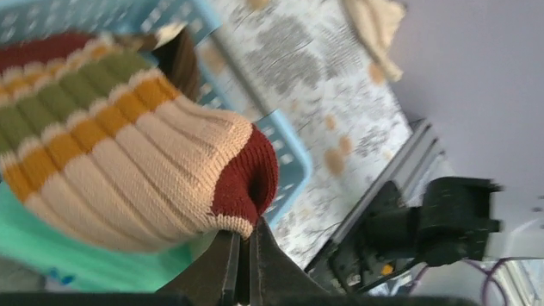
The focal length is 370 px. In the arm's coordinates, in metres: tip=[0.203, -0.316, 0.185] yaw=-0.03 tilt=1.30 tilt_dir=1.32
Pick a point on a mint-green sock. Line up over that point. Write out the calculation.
Mint-green sock: at (92, 256)
Spot straight below the gripper: (103, 261)
Gap right in the image ≈ -0.039 m
Gap up in the image ≈ -0.010 m
Image right, in the arm's axes = (cos(yaw), sin(yaw)) = (cos(-0.03), sin(-0.03)) = (1.000, -0.030)
Image up, in the arm's axes = (-sin(yaw), cos(yaw)) = (0.030, 1.000)
Move = gap right * image right + gap up * image up = -0.039 * (1.000, -0.030) + (-0.010) * (0.030, 1.000) = (-0.039, -0.009) m
New position = tip + move = (0.203, -0.316) + (-0.039, -0.009) = (0.164, -0.325) m
Length of the move = sqrt((-0.039)^2 + (-0.009)^2) = 0.040 m
Lined up before moving (within 0.02 m)? 0.040 >= 0.02, so no
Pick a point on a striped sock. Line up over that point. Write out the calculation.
Striped sock: at (109, 166)
Spot straight below the gripper: (103, 261)
Gap right in the image ≈ -0.053 m
Gap up in the image ≈ 0.014 m
Image right, in the arm's axes = (cos(yaw), sin(yaw)) = (cos(-0.03), sin(-0.03)) = (1.000, -0.030)
Image up, in the arm's axes = (-sin(yaw), cos(yaw)) = (0.030, 1.000)
Move = gap right * image right + gap up * image up = -0.053 * (1.000, -0.030) + 0.014 * (0.030, 1.000) = (-0.053, 0.016) m
New position = tip + move = (0.203, -0.316) + (-0.053, 0.016) = (0.150, -0.300) m
Length of the move = sqrt((-0.053)^2 + 0.016^2) = 0.055 m
Lined up before moving (within 0.02 m)? 0.055 >= 0.02, so no
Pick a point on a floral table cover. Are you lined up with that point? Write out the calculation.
Floral table cover: at (316, 60)
Spot straight below the gripper: (103, 261)
Gap right in the image ≈ 0.243 m
Gap up in the image ≈ 0.289 m
Image right, in the arm's axes = (cos(yaw), sin(yaw)) = (cos(-0.03), sin(-0.03)) = (1.000, -0.030)
Image up, in the arm's axes = (-sin(yaw), cos(yaw)) = (0.030, 1.000)
Move = gap right * image right + gap up * image up = 0.243 * (1.000, -0.030) + 0.289 * (0.030, 1.000) = (0.252, 0.282) m
New position = tip + move = (0.203, -0.316) + (0.252, 0.282) = (0.455, -0.034) m
Length of the move = sqrt(0.252^2 + 0.282^2) = 0.378 m
Lined up (within 0.02 m)? 0.378 >= 0.02, so no
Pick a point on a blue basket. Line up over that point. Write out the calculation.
Blue basket: at (57, 3)
Spot straight below the gripper: (103, 261)
Gap right in the image ≈ -0.074 m
Gap up in the image ≈ 0.142 m
Image right, in the arm's axes = (cos(yaw), sin(yaw)) = (cos(-0.03), sin(-0.03)) = (1.000, -0.030)
Image up, in the arm's axes = (-sin(yaw), cos(yaw)) = (0.030, 1.000)
Move = gap right * image right + gap up * image up = -0.074 * (1.000, -0.030) + 0.142 * (0.030, 1.000) = (-0.070, 0.144) m
New position = tip + move = (0.203, -0.316) + (-0.070, 0.144) = (0.133, -0.172) m
Length of the move = sqrt((-0.070)^2 + 0.144^2) = 0.160 m
Lined up before moving (within 0.02 m)? 0.160 >= 0.02, so no
